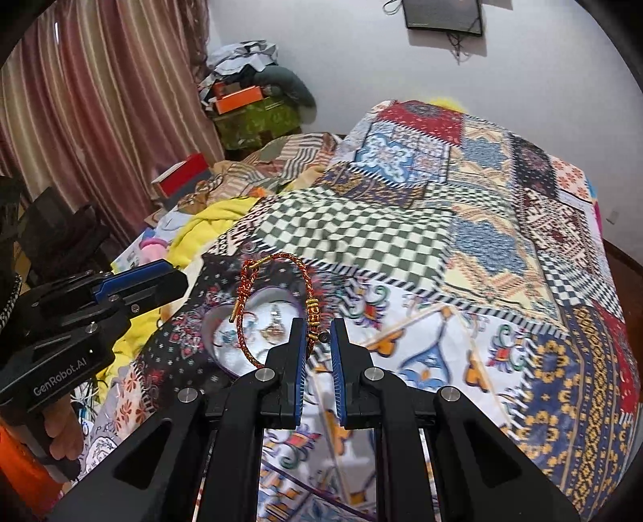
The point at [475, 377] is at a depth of 0.165 m.
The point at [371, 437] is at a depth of 0.164 m.
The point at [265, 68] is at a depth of 1.152 m.
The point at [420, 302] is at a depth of 0.212 m.
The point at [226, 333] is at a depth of 0.224 m.
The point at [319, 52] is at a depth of 1.113 m.
